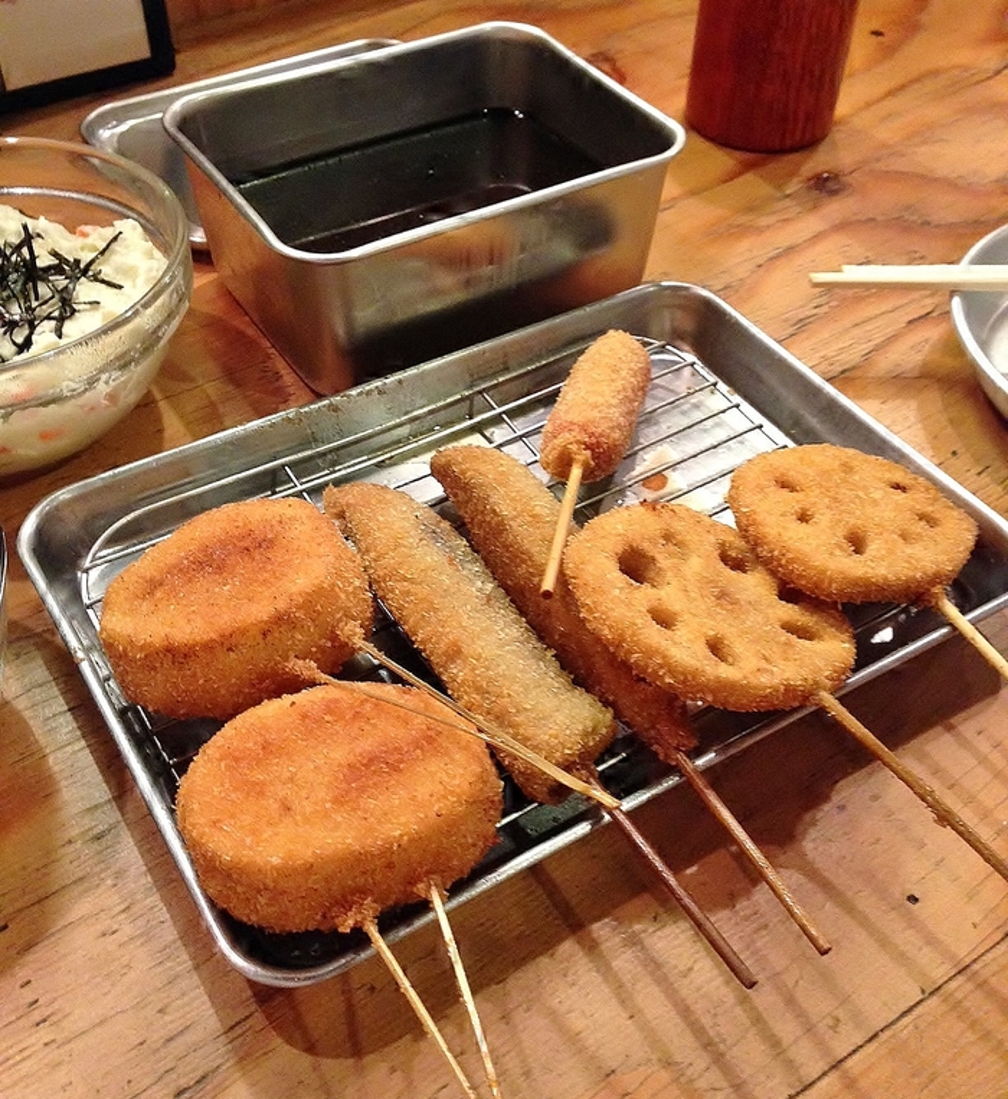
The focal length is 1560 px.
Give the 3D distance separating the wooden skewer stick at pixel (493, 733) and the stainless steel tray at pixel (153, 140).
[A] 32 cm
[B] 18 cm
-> A
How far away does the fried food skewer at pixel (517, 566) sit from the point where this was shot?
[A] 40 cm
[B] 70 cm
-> A
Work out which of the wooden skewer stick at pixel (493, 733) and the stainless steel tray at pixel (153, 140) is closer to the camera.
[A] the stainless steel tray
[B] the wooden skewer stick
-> B
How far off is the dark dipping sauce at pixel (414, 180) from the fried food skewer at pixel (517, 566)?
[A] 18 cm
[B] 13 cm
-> A
